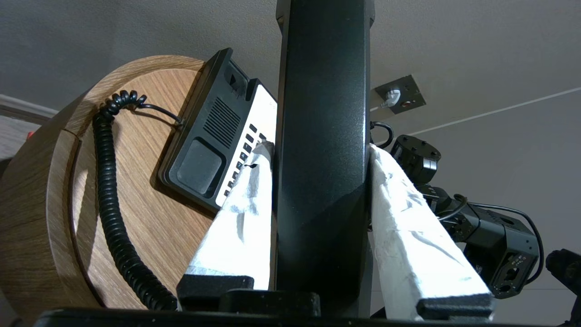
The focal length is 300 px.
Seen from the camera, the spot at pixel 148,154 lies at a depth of 0.334 m.
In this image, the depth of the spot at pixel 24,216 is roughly 0.255 m.
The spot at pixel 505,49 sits 0.598 m from the camera.
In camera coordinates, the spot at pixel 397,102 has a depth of 0.772 m.
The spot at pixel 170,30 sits 0.462 m from the camera.
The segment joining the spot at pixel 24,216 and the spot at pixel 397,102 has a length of 0.749 m.
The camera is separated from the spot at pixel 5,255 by 0.268 m.
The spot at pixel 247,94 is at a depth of 0.431 m.
